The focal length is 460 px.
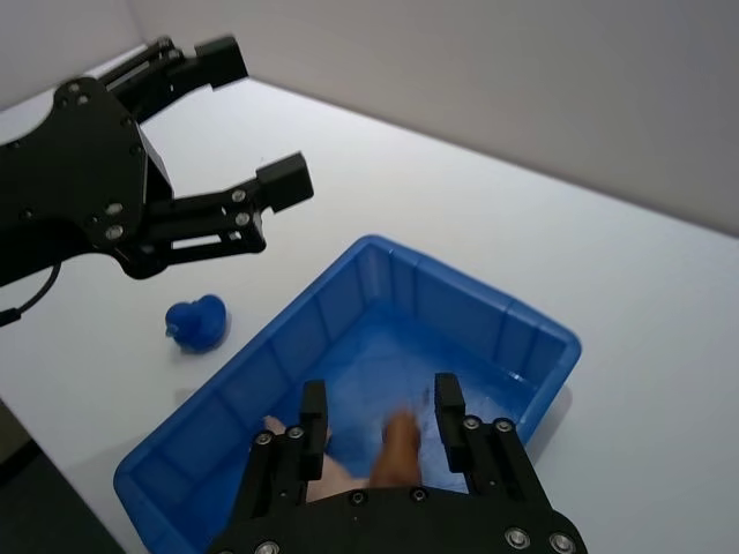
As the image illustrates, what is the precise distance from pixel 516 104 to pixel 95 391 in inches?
19.44

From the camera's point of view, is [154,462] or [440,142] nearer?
[154,462]

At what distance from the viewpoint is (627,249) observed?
424mm

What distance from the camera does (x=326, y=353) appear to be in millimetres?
374

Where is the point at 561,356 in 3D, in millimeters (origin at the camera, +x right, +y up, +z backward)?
(120, -49, -280)

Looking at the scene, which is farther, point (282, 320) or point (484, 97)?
point (484, 97)

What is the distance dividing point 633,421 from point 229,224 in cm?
31.4

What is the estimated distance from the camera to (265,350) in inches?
12.33

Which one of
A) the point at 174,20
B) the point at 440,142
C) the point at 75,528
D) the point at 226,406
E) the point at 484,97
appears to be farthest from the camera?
the point at 75,528

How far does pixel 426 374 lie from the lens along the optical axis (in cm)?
35.6

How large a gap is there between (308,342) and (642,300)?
285mm

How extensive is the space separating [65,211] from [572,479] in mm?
322

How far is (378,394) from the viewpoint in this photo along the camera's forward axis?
1.142 feet

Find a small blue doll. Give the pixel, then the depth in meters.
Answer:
[198, 324], 0.379 meters

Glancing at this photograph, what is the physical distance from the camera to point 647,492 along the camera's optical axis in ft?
0.960

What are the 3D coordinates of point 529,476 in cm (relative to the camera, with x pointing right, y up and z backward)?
(4.6, -5.7, -12.9)

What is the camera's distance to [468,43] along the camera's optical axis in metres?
0.475

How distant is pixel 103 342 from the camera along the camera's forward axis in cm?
41.4
